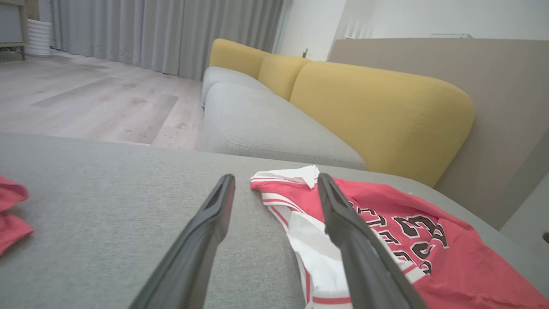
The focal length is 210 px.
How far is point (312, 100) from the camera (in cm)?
130.3
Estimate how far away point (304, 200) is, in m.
0.298
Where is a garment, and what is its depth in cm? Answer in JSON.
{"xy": [468, 280], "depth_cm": 25.0}
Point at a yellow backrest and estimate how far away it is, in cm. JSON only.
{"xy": [399, 114], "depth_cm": 72.1}
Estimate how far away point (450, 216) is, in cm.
32.2
